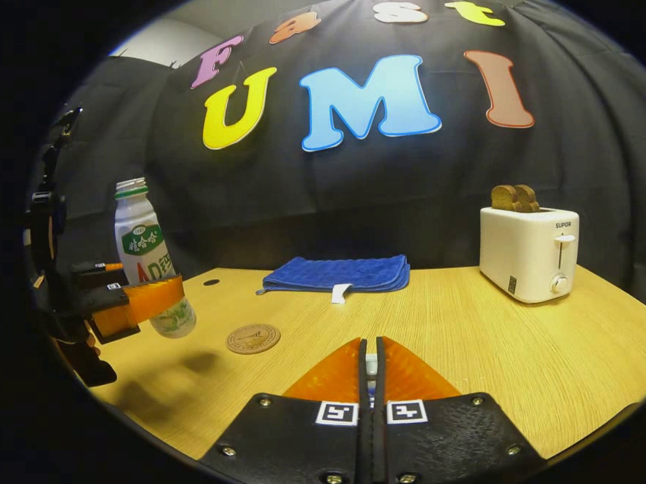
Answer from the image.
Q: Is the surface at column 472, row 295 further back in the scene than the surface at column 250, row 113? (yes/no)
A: No
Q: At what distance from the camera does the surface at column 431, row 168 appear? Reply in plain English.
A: Estimated at 476 millimetres.
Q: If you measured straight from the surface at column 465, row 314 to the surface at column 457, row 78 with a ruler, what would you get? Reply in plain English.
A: My estimate is 639 millimetres.
